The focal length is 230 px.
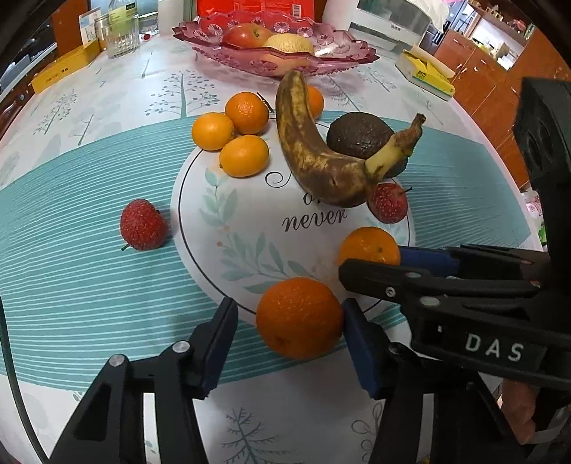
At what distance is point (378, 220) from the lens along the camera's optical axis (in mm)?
179

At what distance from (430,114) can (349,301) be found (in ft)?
1.349

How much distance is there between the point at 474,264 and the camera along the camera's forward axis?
108 mm

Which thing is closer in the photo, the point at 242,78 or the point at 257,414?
the point at 257,414

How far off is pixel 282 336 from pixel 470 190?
32.4 centimetres

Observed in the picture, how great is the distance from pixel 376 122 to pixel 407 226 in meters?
0.094

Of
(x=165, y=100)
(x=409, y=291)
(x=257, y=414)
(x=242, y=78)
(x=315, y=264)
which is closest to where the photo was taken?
(x=409, y=291)

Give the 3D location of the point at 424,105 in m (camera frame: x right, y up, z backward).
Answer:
(0.267, 0.251, -0.338)

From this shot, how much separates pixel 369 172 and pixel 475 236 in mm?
209

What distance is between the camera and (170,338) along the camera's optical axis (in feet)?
0.374

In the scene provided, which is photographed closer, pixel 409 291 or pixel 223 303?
pixel 409 291

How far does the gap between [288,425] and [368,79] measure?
0.467m

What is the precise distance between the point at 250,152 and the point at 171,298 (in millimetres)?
110

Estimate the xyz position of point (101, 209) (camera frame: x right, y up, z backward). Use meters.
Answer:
(-0.145, 0.020, -0.139)

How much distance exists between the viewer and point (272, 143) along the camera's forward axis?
0.196 m

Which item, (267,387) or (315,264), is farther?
(315,264)

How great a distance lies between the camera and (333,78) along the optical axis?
0.291 metres

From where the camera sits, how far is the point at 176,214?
0.150m

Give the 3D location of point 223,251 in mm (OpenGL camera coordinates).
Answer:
(-40, -12, -145)

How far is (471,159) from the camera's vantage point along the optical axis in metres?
0.293

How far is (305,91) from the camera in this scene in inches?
6.50

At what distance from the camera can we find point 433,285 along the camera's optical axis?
74mm

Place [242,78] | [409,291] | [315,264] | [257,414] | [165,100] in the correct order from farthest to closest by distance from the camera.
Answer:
1. [242,78]
2. [165,100]
3. [315,264]
4. [257,414]
5. [409,291]
